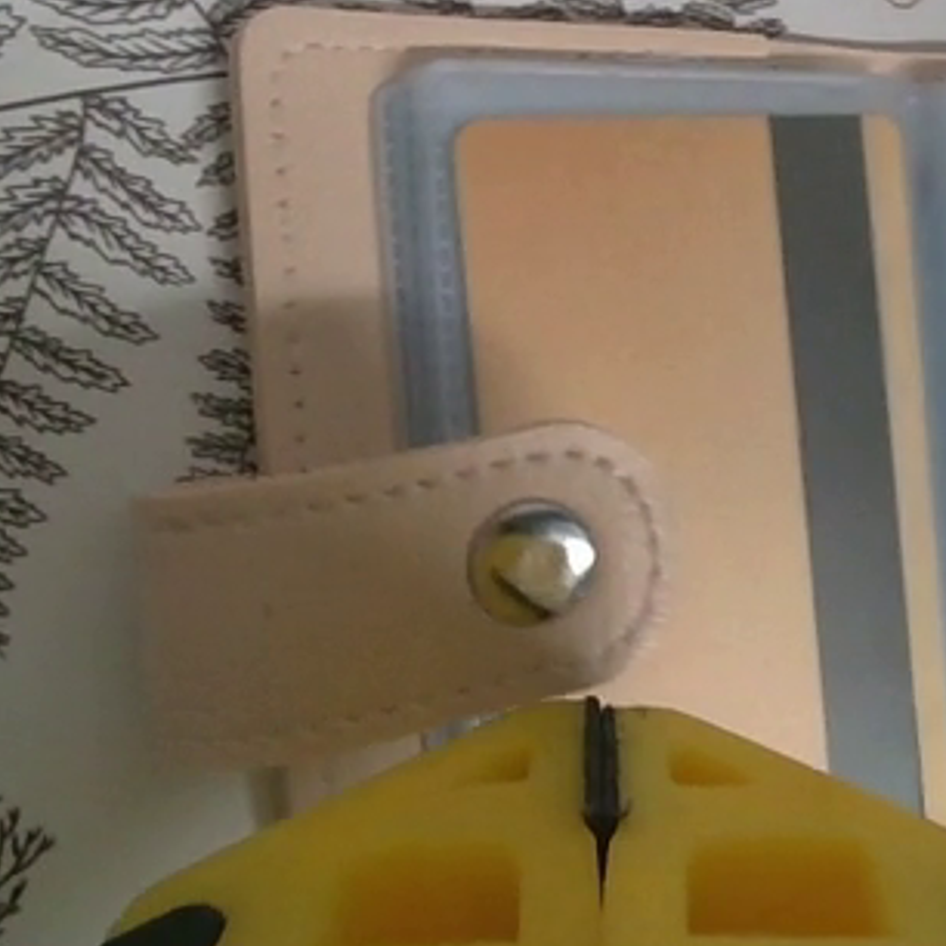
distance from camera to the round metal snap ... 9.1 cm
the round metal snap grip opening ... 1.0 cm
